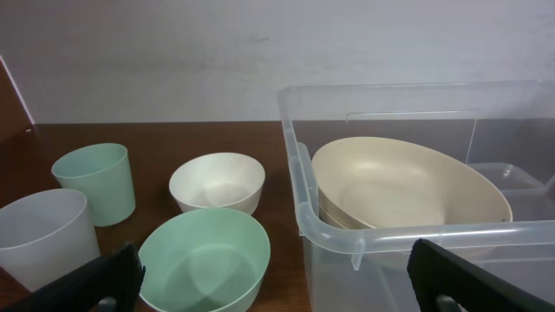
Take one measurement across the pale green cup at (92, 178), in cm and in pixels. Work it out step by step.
True size: about 9.9 cm
Opposite edges: (87, 146), (100, 225)
Size in pixels = sqrt((100 - 87)^2 + (225 - 146)^2) = 80 px
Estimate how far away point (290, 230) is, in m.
0.339
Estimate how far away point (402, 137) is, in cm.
41.9
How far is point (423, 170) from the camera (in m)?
0.376
